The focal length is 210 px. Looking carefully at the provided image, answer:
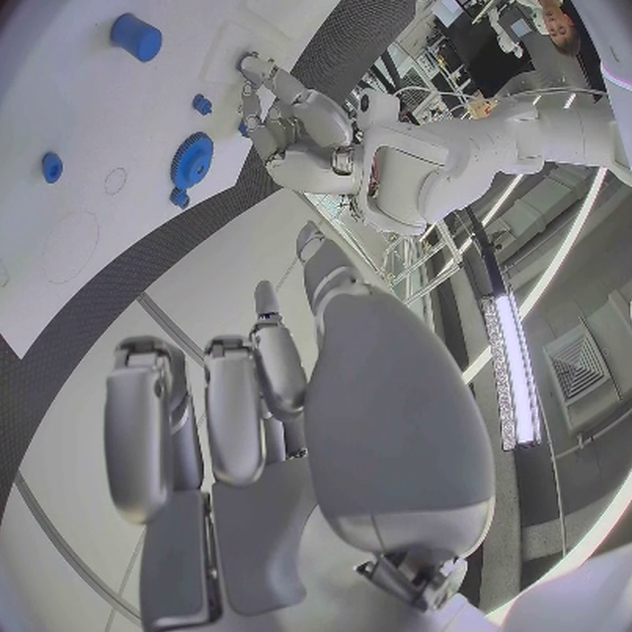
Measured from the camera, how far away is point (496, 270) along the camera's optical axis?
540 mm

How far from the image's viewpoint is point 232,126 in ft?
0.797

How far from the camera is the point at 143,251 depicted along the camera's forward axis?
243 mm

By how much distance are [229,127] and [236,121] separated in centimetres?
1.2

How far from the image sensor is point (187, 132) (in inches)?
7.00

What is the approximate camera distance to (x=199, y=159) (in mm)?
207

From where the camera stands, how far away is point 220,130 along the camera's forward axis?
0.228m

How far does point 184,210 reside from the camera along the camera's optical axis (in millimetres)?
283

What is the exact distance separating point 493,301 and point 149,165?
0.820 metres

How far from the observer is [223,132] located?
23.6 cm

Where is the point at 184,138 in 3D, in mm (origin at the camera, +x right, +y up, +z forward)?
(-146, 160, 181)

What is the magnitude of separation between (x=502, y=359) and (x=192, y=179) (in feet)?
2.531

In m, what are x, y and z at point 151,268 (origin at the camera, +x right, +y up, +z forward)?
(-0.274, 0.066, 0.290)

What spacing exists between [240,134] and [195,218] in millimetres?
145

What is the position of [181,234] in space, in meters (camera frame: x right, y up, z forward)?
(-0.237, 0.118, 0.322)

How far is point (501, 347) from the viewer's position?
47.8 cm
